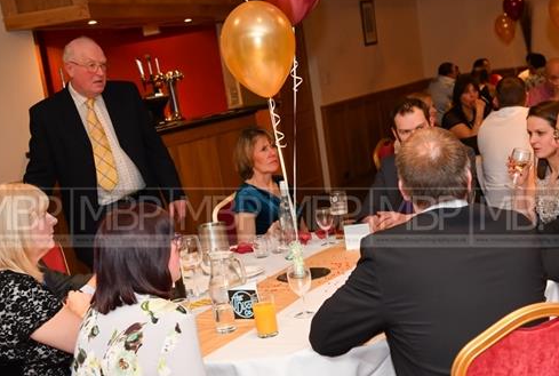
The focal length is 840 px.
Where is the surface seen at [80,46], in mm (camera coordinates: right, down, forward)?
(-959, -683, 4126)

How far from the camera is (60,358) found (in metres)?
2.36

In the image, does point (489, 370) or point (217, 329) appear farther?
point (217, 329)

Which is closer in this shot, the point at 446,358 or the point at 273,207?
the point at 446,358

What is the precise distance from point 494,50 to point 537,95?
224 inches

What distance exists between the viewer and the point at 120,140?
4390 mm

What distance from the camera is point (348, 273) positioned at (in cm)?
289

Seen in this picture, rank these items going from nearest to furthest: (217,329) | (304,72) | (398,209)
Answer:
1. (217,329)
2. (398,209)
3. (304,72)

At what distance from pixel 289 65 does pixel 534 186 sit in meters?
1.12

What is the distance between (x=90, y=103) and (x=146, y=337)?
8.76 feet

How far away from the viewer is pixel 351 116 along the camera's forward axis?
10693 millimetres

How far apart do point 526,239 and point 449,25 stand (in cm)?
1151

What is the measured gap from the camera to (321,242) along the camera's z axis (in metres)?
3.48

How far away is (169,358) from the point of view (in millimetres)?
1853

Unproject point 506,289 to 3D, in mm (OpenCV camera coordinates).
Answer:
(544, 243, 1974)

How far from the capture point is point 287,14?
385 cm

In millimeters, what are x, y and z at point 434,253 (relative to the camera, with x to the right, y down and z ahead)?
(369, 155, 1970)

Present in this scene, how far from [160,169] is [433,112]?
151 cm

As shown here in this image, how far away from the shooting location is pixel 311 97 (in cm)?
983

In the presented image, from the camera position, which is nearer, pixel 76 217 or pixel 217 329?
pixel 217 329

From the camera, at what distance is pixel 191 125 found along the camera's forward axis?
6725 mm

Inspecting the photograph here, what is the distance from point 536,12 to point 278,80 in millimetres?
9902

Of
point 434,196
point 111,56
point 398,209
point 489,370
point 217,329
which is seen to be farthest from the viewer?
point 111,56
